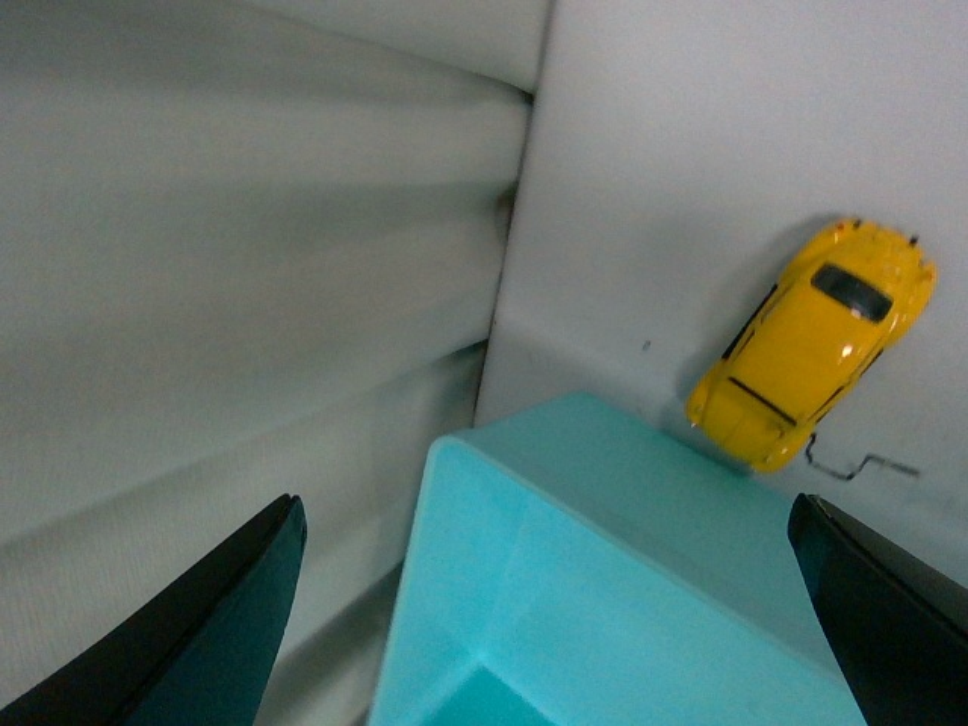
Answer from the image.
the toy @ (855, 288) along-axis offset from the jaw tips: 11.0 centimetres.
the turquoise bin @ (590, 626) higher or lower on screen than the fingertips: Lower.
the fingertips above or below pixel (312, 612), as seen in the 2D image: Above.
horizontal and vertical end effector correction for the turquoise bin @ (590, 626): Right: 5.2 centimetres, down: 22.7 centimetres.
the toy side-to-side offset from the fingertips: Right: 11.6 centimetres.
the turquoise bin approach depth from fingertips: 14.6 centimetres.
